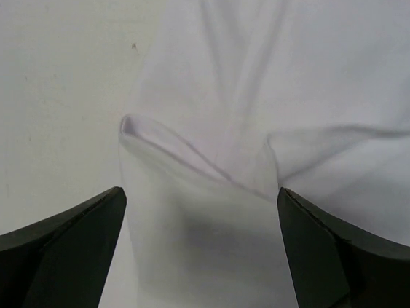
* **the white cloth at (x=285, y=94) distance from lens:** 195 millimetres.
* **the spot at pixel (x=72, y=5) compared to the spot at pixel (x=178, y=50), nearer:** The spot at pixel (x=178, y=50).
* **the white cloth at (x=285, y=94) ↔ the spot at pixel (x=55, y=90) distance:** 207 millimetres.
* **range the spot at pixel (x=291, y=14) to the spot at pixel (x=145, y=295):** 240 millimetres.
* **Euclidean the spot at pixel (x=223, y=122)–the spot at pixel (x=133, y=276):** 147 millimetres.
